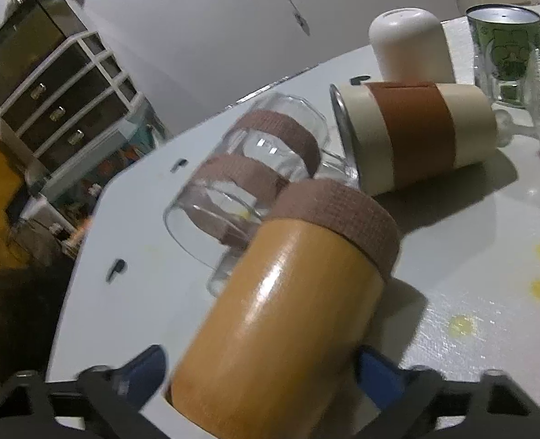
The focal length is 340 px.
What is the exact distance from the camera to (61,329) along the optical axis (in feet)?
1.041

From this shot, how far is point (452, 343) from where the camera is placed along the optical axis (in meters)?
0.149

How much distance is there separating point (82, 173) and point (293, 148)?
0.797 meters

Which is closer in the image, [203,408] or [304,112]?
[203,408]

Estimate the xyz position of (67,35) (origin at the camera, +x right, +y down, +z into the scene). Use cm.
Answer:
(-51.9, -51.3, 69.4)

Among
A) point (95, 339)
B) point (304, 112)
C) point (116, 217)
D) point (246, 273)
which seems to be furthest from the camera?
point (116, 217)

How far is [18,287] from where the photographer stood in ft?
1.941

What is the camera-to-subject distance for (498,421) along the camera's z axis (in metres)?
0.056

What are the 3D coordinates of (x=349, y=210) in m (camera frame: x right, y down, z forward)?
(0.036, -0.005, 0.153)

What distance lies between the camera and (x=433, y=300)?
0.560 ft

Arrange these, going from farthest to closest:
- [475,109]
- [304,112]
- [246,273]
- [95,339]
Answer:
[95,339]
[304,112]
[475,109]
[246,273]

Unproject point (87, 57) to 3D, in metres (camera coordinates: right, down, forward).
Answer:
(-0.461, -0.439, 0.724)

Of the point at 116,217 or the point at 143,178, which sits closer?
the point at 116,217

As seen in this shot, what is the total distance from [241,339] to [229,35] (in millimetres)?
1034

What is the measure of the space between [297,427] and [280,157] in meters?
0.163

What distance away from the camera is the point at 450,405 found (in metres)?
0.078

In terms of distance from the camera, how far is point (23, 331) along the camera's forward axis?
56.5cm

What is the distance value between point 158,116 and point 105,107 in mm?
262

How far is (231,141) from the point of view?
0.236 meters

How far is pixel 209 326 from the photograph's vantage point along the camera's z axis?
0.139 meters

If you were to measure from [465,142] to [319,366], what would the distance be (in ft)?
0.542

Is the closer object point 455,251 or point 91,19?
point 455,251

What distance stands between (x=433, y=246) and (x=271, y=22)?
3.208 feet
